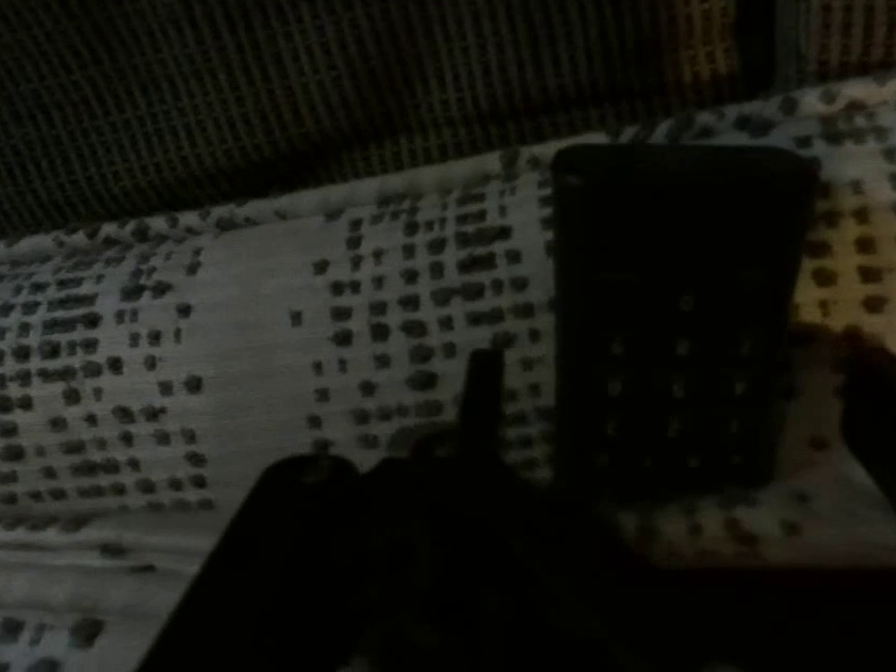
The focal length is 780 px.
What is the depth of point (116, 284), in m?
0.212
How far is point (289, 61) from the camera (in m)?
0.230
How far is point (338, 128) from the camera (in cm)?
24.0
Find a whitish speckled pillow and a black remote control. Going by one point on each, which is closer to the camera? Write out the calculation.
Whitish speckled pillow: at (255, 331), depth ≈ 19.3 cm
Black remote control: at (681, 256), depth ≈ 15.3 cm
Depths: 15.3 < 19.3
Closer: black remote control
